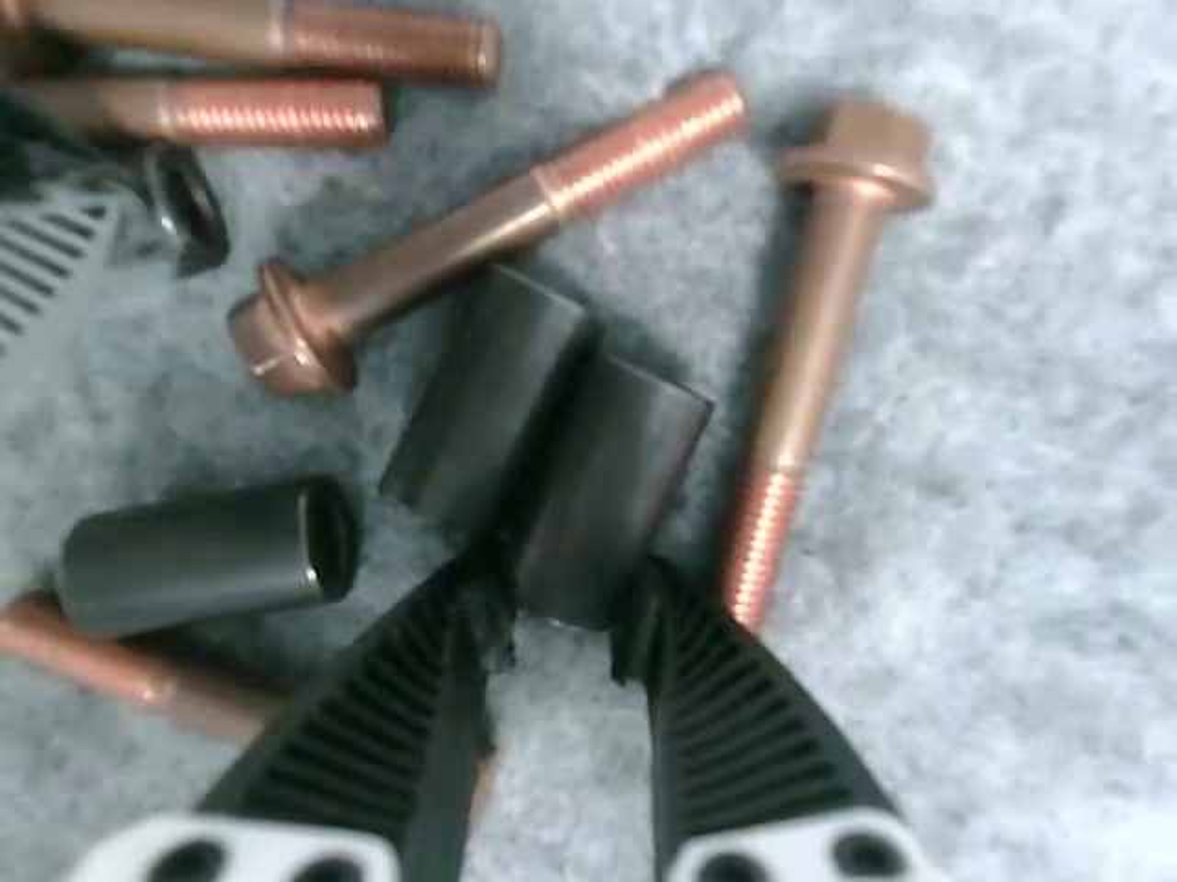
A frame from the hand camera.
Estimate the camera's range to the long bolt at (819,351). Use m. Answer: 0.117 m
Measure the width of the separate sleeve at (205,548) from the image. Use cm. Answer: 1.7 cm
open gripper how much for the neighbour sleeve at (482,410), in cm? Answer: 1.7 cm
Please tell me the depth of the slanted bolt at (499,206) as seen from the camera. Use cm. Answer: 11.7 cm
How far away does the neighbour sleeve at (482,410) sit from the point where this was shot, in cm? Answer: 11.4 cm
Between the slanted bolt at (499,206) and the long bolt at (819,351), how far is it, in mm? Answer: 50 mm
